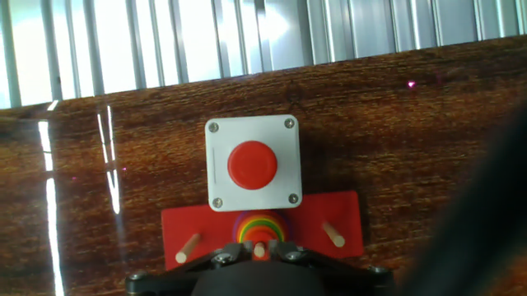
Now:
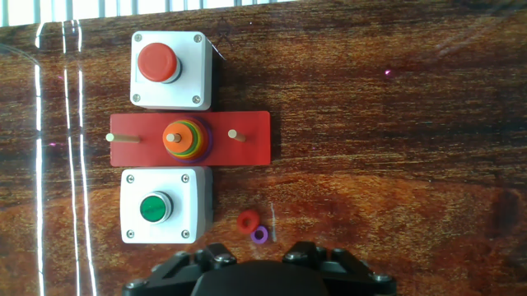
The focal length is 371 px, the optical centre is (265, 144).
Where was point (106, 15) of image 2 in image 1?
[146, 85]
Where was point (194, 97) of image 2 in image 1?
[291, 196]
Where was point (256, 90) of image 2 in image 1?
[340, 164]
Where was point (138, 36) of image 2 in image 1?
[214, 125]
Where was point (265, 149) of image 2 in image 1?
[360, 235]
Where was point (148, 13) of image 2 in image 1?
[199, 79]
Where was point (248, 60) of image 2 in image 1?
[327, 129]
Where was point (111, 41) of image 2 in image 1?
[157, 117]
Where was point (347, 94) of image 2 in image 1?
[449, 161]
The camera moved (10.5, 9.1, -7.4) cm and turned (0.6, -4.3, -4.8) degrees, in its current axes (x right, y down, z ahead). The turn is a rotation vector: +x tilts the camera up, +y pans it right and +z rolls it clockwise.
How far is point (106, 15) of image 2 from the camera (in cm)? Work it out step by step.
Match in image 1: (146, 85)
Lens distortion: small
Corrected for the turn = (146, 85) rotated by (-0.6, 4.3, 4.8) degrees = (181, 82)
Shift in x = 181 − 106 = 75 px
Pixels from centre = 181 − 265 = -84 px
Depth = (focal length × move right − pixels from centre × move ahead) ÷ shift = (371 × 10.5 − (-84) × (-7.4)) ÷ 75 = (3895.5 − 621.6) ÷ 75 = 3273.9 ÷ 75 = 43.7 cm
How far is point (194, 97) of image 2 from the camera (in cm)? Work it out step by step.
Match in image 1: (291, 196)
Lens distortion: small
Corrected for the turn = (291, 196) rotated by (-0.6, 4.3, 4.8) degrees = (315, 204)
Shift in x = 315 − 194 = 121 px
Pixels from centre = 315 − 265 = 50 px
Depth = (focal length × move right − pixels from centre × move ahead) ÷ shift = (371 × 10.5 − 50 × (-7.4)) ÷ 121 = (3895.5 − (-370)) ÷ 121 = 4265.5 ÷ 121 = 35.3 cm
